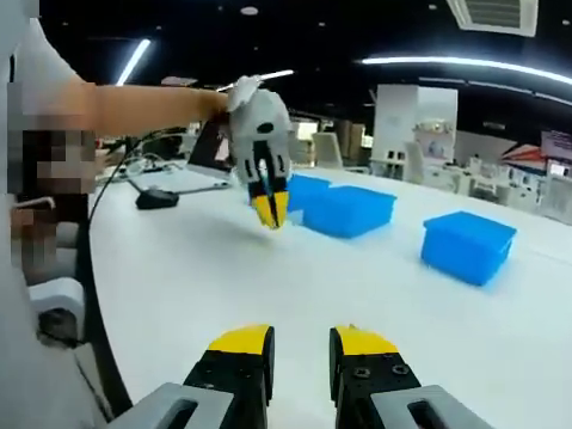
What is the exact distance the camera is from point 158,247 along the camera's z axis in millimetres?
320

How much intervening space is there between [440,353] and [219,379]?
180 mm

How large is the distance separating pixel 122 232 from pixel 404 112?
205.36 inches

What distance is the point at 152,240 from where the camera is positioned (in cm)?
33.8

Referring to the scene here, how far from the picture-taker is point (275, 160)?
0.355m

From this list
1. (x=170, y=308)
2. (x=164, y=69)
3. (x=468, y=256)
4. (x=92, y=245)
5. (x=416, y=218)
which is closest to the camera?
(x=170, y=308)

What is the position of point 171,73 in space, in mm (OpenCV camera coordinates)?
(-2420, -2871, 4223)

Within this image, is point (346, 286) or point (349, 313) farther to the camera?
point (346, 286)

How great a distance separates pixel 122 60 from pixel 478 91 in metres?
7.062

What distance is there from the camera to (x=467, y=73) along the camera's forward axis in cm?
310.4

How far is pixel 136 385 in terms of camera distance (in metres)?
0.117

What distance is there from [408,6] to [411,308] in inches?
121.93

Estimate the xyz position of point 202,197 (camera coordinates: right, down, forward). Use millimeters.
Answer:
(-208, -41, 602)

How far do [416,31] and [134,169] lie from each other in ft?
11.236

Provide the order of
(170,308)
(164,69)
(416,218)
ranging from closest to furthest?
(170,308) → (416,218) → (164,69)

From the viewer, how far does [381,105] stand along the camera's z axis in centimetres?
459.1

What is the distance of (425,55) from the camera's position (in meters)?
2.796

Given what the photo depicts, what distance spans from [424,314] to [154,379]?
9.39 inches

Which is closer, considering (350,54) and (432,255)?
(432,255)

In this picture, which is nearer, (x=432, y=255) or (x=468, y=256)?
(x=468, y=256)

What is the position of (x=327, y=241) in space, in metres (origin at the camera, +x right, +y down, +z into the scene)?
(0.064, 0.042, 0.381)

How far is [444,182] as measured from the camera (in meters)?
2.632

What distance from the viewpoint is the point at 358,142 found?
15.631 ft
